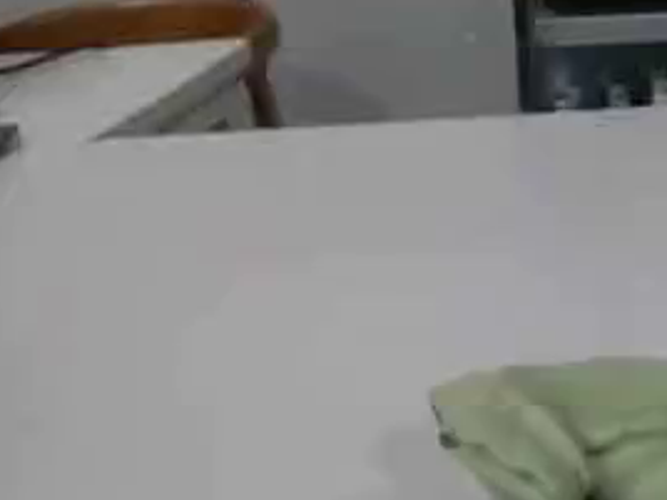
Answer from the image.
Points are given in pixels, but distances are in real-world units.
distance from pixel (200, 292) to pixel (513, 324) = 15.3 centimeters
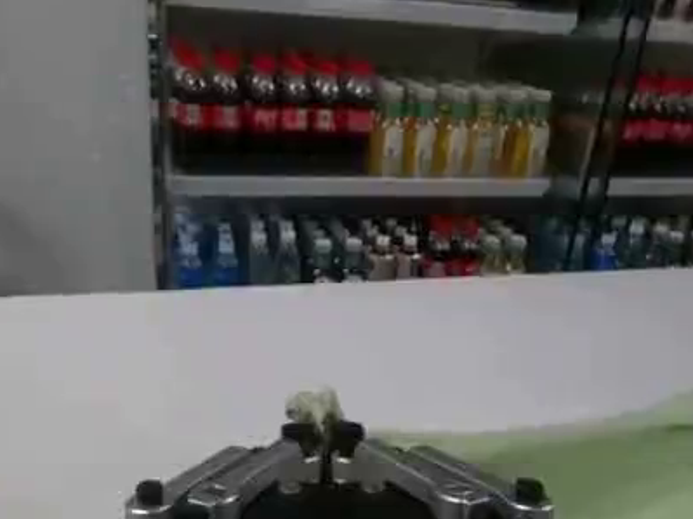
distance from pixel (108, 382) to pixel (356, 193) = 97.3 centimeters
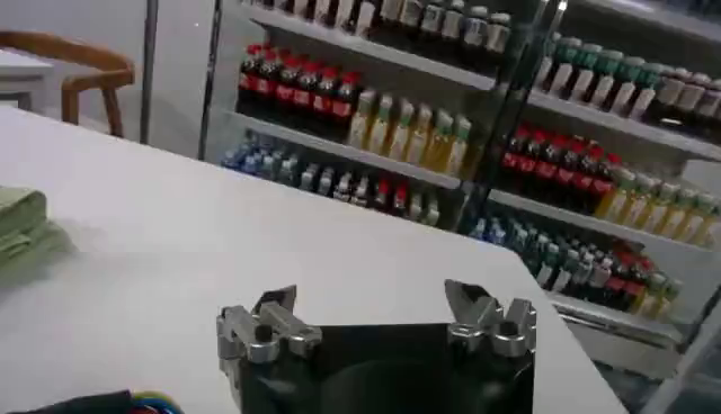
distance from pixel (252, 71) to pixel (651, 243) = 158.8 centimeters
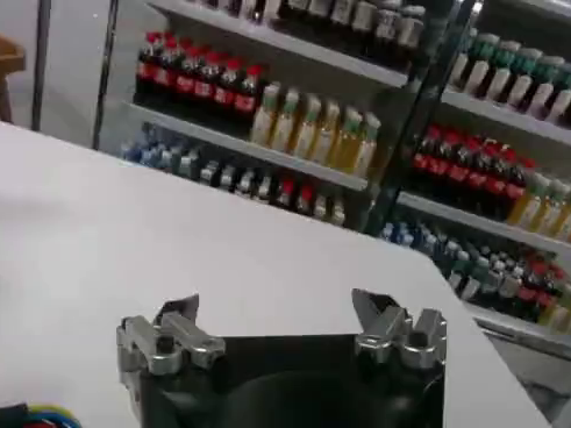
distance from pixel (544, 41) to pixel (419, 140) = 66.8 centimeters
